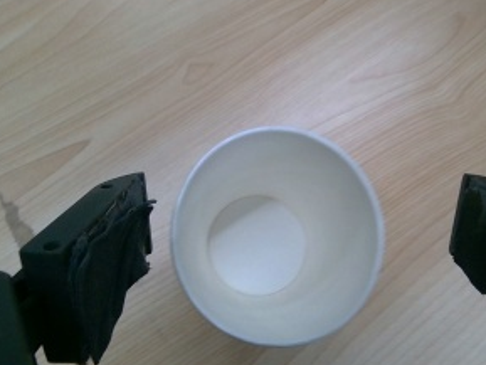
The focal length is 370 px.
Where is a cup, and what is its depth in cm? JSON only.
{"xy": [278, 236], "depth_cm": 20.1}
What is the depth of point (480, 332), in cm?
20.2
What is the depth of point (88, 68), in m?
0.212
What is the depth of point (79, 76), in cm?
21.1
